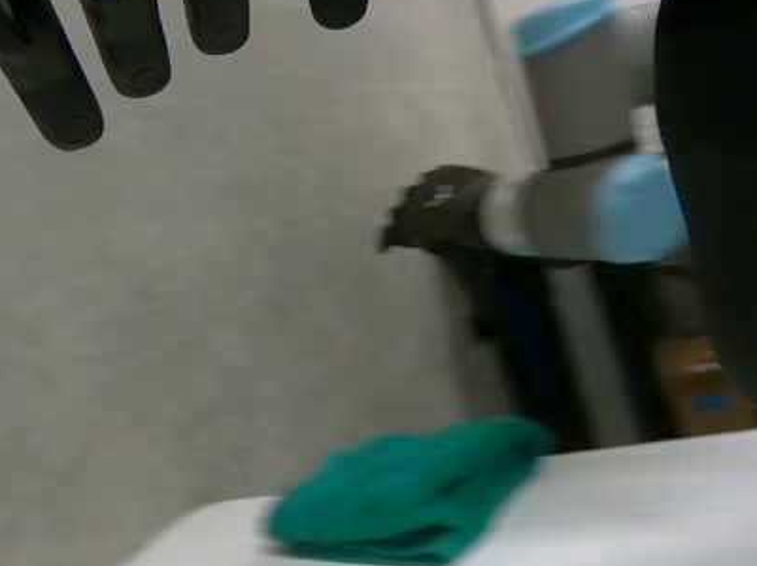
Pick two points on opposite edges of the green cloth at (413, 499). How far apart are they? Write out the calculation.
True size ≈ 23.9 cm
Edges: (265, 524), (524, 482)
Size in the image = √((524 − 265)² + (524 − 482)²) = 262 px
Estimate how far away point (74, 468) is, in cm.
79.5
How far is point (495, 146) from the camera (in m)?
2.35
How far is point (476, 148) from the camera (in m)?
2.20
